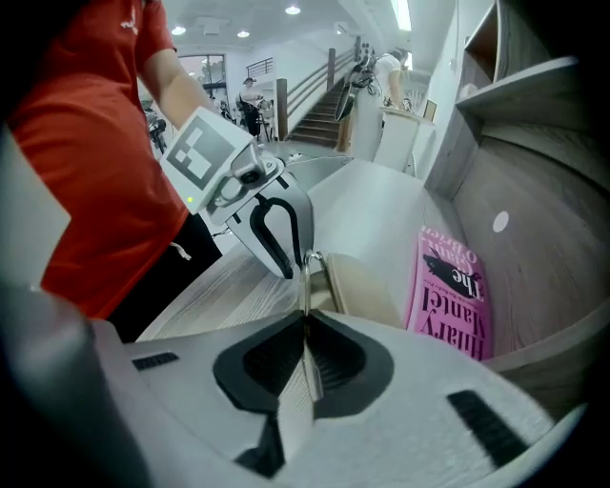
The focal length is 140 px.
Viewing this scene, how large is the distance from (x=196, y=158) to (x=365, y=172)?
0.561 metres

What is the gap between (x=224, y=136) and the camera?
0.100m

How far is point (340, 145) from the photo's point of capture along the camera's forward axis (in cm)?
231.2

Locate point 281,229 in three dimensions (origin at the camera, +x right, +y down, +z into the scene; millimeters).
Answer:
(-52, -19, 281)

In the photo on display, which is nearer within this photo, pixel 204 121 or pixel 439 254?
pixel 204 121

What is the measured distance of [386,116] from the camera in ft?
3.149

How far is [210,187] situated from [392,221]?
1.162 ft

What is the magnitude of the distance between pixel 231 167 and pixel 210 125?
1.77 inches

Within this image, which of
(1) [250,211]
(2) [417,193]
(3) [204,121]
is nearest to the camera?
(3) [204,121]

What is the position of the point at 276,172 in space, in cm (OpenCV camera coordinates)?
(-3.2, -6.9, 13.9)

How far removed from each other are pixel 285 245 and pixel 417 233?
30.0cm

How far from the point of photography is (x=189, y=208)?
0.115m

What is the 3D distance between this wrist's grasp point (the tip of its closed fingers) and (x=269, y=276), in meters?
0.114

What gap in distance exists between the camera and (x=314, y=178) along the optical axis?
164.2 centimetres

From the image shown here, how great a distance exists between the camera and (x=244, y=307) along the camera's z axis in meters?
0.174

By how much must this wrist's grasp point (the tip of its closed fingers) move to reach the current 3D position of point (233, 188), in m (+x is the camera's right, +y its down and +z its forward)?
(-0.068, -0.104, 0.024)

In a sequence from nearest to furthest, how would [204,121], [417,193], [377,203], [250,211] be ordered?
[204,121], [250,211], [377,203], [417,193]

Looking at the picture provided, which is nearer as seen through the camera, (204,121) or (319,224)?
(204,121)

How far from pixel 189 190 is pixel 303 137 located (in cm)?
326.4

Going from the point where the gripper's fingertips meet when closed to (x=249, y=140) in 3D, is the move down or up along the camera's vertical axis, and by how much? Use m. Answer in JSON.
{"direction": "up", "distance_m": 0.139}

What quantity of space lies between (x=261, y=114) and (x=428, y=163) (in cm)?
323.5

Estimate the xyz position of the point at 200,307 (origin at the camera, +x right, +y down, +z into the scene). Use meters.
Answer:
(-0.155, 0.100, 0.167)

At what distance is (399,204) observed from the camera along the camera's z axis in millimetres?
366

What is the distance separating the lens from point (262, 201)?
0.151 m

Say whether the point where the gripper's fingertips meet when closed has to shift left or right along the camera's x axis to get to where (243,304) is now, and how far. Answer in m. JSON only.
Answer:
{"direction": "left", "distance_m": 0.081}

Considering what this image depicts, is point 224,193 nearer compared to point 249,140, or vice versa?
point 249,140

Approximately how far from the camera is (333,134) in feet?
7.974
